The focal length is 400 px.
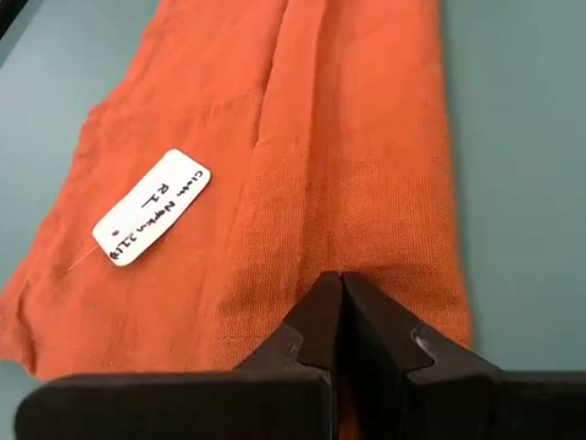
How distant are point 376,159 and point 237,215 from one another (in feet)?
0.16

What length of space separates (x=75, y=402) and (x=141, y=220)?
0.415 feet

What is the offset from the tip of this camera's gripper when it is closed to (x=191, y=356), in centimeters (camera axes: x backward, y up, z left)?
(-1.4, -2.2, 4.5)

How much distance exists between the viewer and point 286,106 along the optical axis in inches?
5.66

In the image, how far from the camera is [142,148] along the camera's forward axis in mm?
175

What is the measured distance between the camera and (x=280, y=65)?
0.506 feet

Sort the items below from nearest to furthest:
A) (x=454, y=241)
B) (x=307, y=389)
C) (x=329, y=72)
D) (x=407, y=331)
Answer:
(x=307, y=389) → (x=407, y=331) → (x=454, y=241) → (x=329, y=72)

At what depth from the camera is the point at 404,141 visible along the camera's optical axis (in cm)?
12.6

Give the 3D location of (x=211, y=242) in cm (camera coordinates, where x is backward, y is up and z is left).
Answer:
(-13.8, -0.8, 2.8)

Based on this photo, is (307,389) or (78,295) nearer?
(307,389)

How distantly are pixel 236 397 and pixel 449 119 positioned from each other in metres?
0.12

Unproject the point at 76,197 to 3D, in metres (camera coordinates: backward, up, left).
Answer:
(-0.183, 0.010, 0.099)

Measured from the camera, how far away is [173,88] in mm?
181

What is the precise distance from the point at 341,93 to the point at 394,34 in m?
0.03

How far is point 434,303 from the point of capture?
10.3 cm

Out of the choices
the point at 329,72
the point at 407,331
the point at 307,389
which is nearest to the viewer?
the point at 307,389

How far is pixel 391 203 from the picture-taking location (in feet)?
0.39

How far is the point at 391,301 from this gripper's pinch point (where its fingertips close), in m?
0.03

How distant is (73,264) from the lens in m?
0.16

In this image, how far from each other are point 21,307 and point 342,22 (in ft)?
0.57

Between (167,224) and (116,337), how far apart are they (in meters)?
0.04

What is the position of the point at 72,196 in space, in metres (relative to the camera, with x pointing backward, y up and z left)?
(-0.184, 0.011, 0.101)

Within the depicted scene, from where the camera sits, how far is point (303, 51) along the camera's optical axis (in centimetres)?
15.3

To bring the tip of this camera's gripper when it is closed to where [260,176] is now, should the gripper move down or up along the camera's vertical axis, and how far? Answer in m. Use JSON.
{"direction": "up", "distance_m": 0.034}

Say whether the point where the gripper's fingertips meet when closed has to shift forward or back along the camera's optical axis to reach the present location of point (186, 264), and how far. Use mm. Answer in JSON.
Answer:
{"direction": "forward", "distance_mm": 31}

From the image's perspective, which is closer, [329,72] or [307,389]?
[307,389]

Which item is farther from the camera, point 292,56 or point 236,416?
point 292,56
